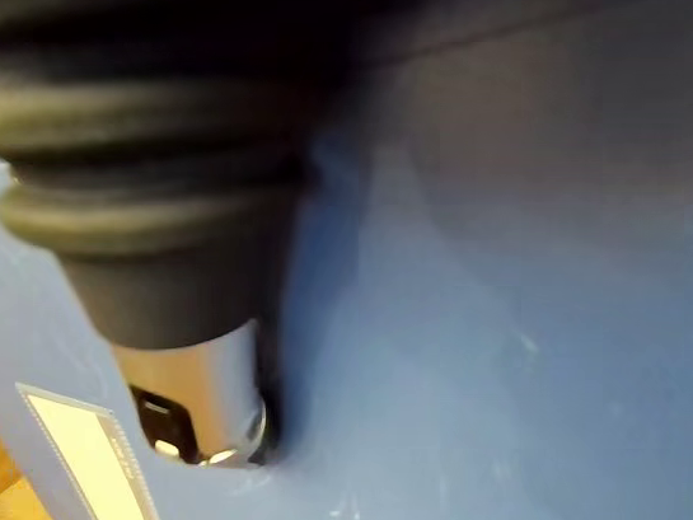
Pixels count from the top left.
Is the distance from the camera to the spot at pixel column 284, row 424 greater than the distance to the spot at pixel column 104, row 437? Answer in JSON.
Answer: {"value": false}
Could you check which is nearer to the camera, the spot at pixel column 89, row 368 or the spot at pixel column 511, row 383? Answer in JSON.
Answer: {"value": "spot at pixel column 511, row 383"}
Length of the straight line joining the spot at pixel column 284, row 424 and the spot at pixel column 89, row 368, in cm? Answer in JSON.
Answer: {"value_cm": 7.9}
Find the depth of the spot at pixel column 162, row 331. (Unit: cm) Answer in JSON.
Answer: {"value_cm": 6.5}
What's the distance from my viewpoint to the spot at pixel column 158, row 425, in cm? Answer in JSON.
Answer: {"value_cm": 7.8}
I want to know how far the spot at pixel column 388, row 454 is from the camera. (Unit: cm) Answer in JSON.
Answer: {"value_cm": 7.5}
